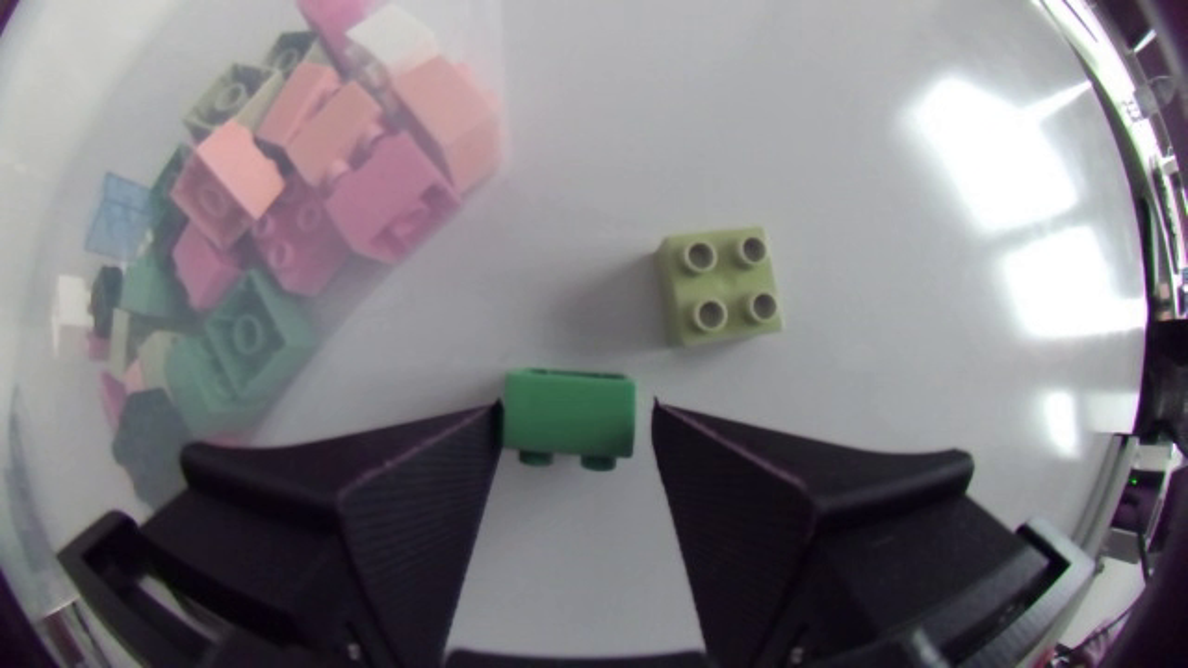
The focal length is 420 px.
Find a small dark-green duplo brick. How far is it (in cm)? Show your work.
Position in the image: (570, 412)
Opposite edges: (503, 415), (636, 423)
Apparent size = sqrt((636 - 503)^2 + (423 - 415)^2) = 133 px
Physical size ≈ 3.1 cm
Distance = focal length * physical size / apparent size = 420 * 3.1 / 133 = 9.8 cm
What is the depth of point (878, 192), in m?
0.133
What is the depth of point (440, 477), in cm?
6.7
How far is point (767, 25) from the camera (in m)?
0.143
